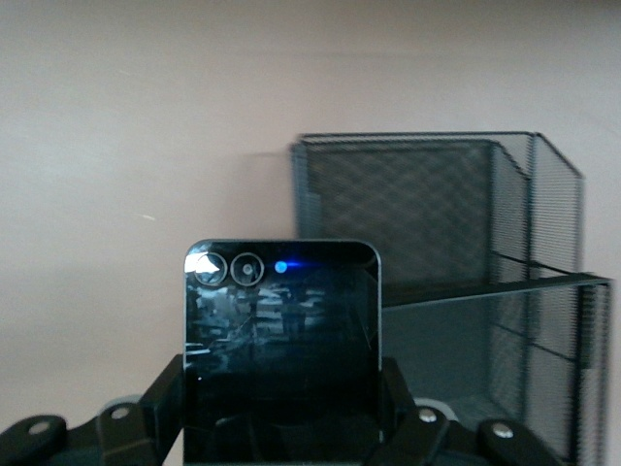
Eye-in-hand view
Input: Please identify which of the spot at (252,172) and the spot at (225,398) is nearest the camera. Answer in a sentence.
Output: It looks like the spot at (225,398) is nearer.
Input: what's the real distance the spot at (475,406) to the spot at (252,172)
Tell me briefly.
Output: About 394 mm apart.
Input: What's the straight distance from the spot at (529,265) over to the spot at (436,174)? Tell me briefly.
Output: Looks like 139 mm.
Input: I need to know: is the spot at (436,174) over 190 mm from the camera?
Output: Yes.
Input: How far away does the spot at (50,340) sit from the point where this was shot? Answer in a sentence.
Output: I'd estimate 370 mm.
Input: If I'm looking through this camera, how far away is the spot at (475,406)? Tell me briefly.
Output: About 467 mm from the camera.
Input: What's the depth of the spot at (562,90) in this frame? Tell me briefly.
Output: 454 mm, roughly.
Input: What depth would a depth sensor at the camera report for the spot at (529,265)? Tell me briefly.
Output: Depth: 394 mm.
